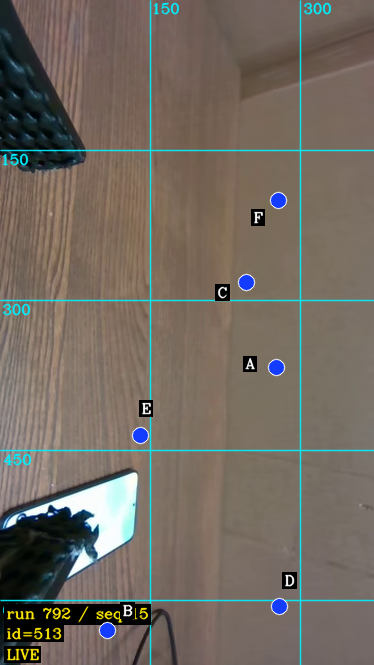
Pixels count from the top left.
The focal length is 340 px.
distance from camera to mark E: 0.396 m
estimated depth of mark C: 0.616 m
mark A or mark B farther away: Mark A
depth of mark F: 0.598 m
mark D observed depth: 0.552 m
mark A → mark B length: 0.416 m
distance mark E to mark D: 0.422 m
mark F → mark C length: 0.154 m
